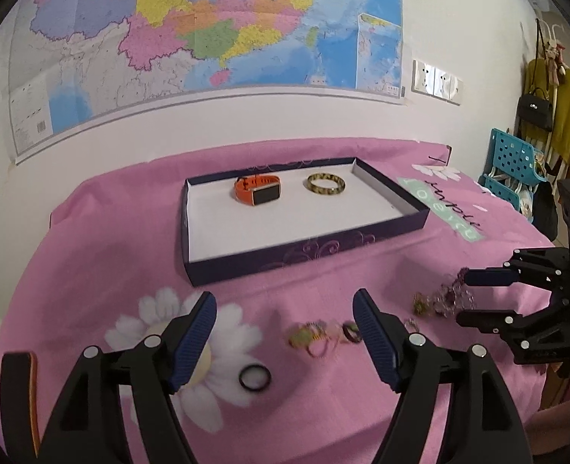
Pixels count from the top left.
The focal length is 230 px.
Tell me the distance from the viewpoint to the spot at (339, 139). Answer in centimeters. 46.6
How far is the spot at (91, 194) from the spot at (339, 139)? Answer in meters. 0.524
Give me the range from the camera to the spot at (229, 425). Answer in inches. 4.3
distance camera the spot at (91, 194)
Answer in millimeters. 332
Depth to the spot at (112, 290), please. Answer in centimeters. 18.9
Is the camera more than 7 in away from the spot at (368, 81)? Yep.
